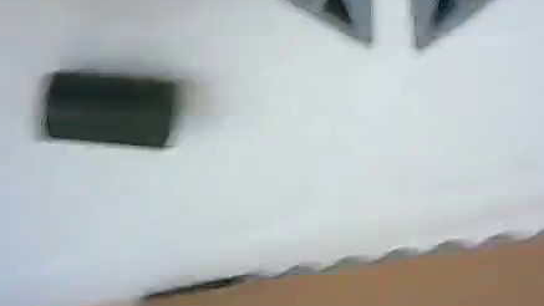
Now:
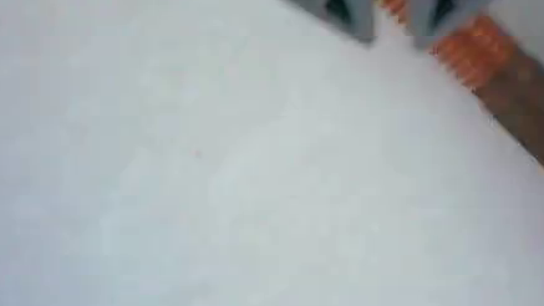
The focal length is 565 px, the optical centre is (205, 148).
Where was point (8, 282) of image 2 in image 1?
out of view
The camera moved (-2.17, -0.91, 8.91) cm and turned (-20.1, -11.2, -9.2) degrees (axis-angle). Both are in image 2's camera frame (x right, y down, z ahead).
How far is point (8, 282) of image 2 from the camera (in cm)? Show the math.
Match in image 1: out of view, so can't triangulate
Estimated depth ~ 16.1 cm
